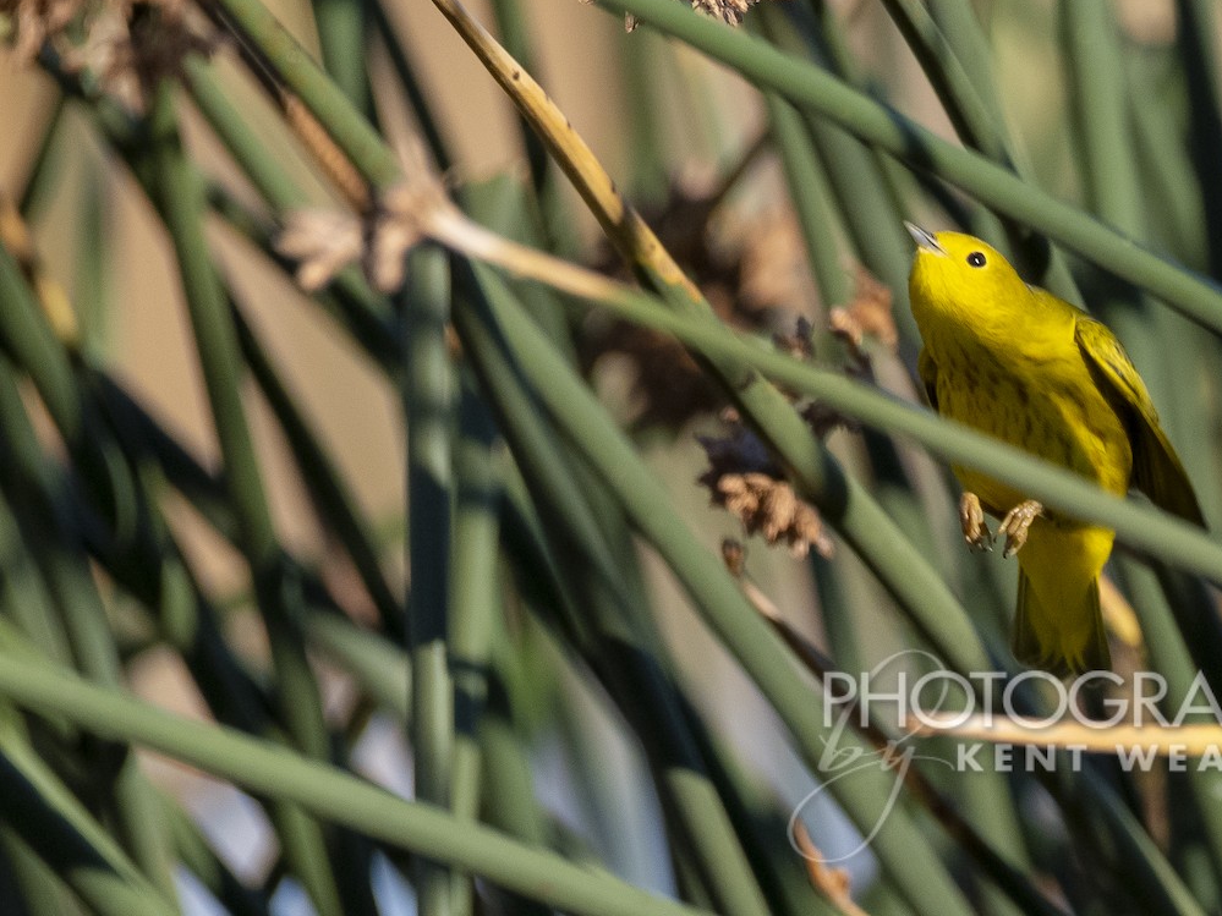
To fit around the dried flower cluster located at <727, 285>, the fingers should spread 4.8 centimeters.
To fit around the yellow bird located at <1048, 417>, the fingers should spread 4.8 centimeters.
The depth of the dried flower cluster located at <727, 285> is 61.9 centimeters.
